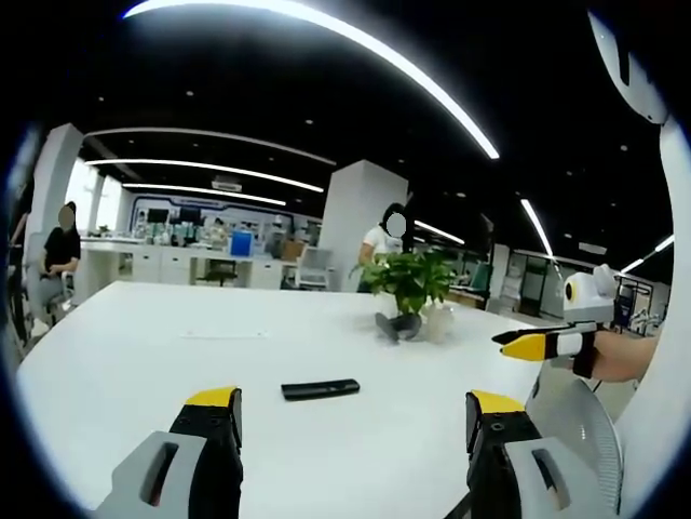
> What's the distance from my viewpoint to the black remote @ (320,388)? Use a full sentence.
The black remote @ (320,388) lies at roughly 37.7 centimetres from the camera.
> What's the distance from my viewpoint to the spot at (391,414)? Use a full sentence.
The spot at (391,414) lies at roughly 34.5 centimetres from the camera.
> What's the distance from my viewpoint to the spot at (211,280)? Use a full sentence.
The spot at (211,280) lies at roughly 320.1 centimetres from the camera.
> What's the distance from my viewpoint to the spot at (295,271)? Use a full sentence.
The spot at (295,271) lies at roughly 298.8 centimetres from the camera.
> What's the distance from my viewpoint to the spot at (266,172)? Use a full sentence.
The spot at (266,172) lies at roughly 419.6 centimetres from the camera.
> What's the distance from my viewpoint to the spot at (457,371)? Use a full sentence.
The spot at (457,371) lies at roughly 53.3 centimetres from the camera.
